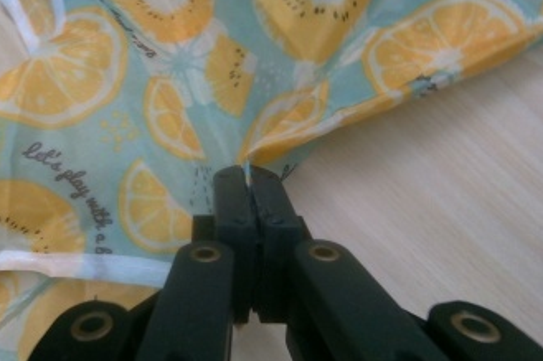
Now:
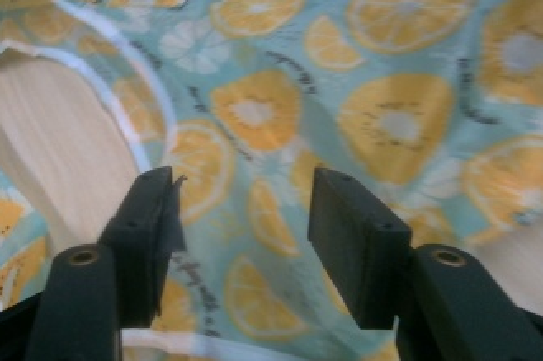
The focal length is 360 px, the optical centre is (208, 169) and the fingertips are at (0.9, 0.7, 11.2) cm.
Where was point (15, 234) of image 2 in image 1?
out of view
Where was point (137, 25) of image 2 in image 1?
out of view
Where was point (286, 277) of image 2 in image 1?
[190, 183]
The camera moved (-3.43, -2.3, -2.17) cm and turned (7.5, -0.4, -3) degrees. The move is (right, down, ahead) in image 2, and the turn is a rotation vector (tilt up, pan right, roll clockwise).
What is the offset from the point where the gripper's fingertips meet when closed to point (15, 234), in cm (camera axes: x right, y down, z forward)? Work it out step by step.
In image 1: out of view, so can't triangulate
Estimated depth: about 17.1 cm
Right of the camera = (x - centre x) * depth / focal length = (15 - 208) * 17.1 / 360 = -9.2 cm
Down from the camera = (y - centre y) * depth / focal length = (234 - 169) * 17.1 / 360 = 3.1 cm
Offset = (right, down, depth) - fingertips = (-9.2, 3.1, 17.1) - (0.9, 0.7, 11.2) = (-10.1, 2.4, 5.9) cm
Between the fingers? no
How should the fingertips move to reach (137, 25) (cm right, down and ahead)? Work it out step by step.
In image 1: out of view, so can't triangulate
Estimated depth: about 22.5 cm
Right of the camera = (x - centre x) * depth / focal length = (137 - 208) * 22.5 / 360 = -4.4 cm
Down from the camera = (y - centre y) * depth / focal length = (25 - 169) * 22.5 / 360 = -9.0 cm
Offset = (right, down, depth) - fingertips = (-4.4, -9.0, 22.5) - (0.9, 0.7, 11.2) = (-5.3, -9.7, 11.3) cm
Between the fingers? no
